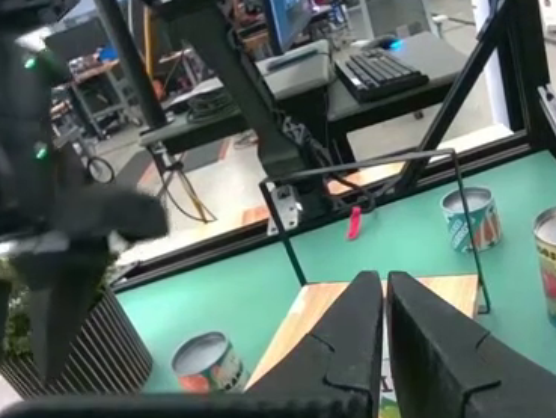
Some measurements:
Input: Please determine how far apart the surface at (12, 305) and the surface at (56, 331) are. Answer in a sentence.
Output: It's about 24 centimetres.
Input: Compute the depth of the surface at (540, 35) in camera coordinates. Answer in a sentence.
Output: The camera is 63 centimetres from the surface at (540, 35).
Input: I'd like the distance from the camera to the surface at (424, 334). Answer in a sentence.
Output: It's roughly 7 centimetres from the lens.
